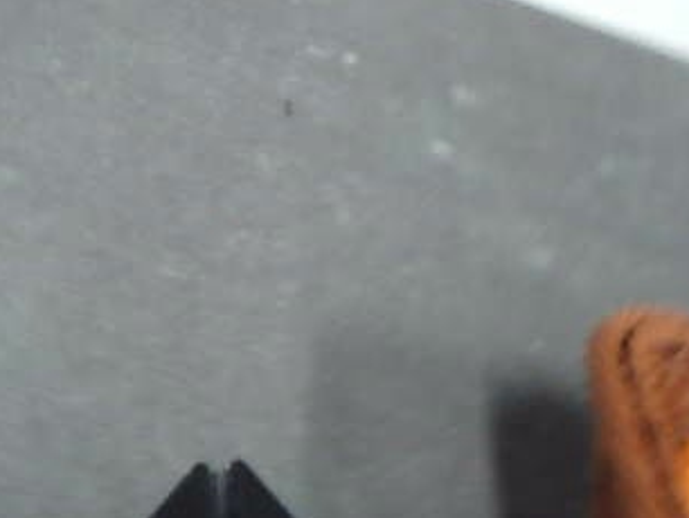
Please tell me the depth of the spot at [136, 181] as seen from the camera. In cm, please. Answer: 38.8 cm
Say whether the spot at [392, 307] sits closer to the lens than the spot at [658, 208] does. Answer yes or no. Answer: yes
Kindly provide the distance between the spot at [228, 199] and the spot at [260, 161]. In cm, please. Answer: 3.9 cm
Identify the one closer to the camera: the spot at [39, 379] or the spot at [113, 61]. Answer: the spot at [39, 379]
How far is the spot at [228, 199] from me, looking through this camera (cm)? Answer: 40.2 cm
how far between the spot at [39, 379] and the spot at [136, 181]
In cm, please. Answer: 11.8 cm
